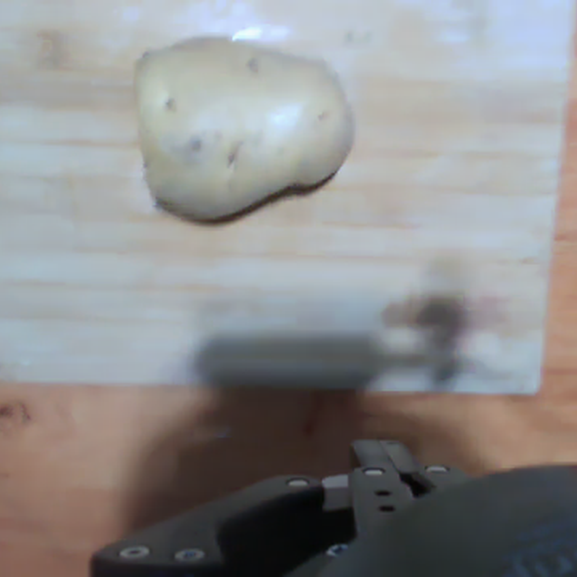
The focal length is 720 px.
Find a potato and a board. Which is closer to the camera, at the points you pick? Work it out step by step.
Potato: at (247, 129), depth ~ 33.3 cm
Board: at (114, 295), depth ~ 40.4 cm
Comparison: 33.3 < 40.4
Closer to the camera: potato
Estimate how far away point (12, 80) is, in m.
0.39
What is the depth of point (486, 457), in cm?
43.6
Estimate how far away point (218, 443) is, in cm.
43.0
